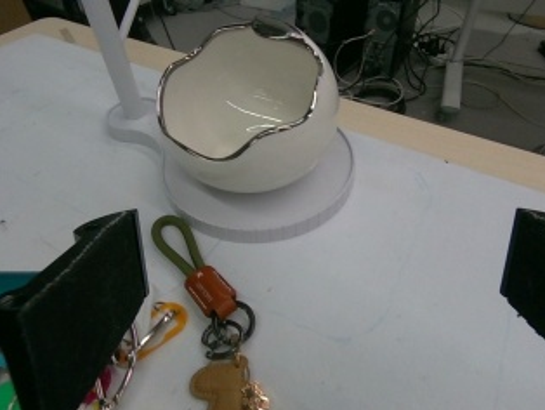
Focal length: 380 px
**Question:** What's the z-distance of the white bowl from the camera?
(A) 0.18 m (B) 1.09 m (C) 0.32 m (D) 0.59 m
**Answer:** (C) 0.32 m

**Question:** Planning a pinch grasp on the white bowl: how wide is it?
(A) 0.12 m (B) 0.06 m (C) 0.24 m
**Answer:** (A) 0.12 m

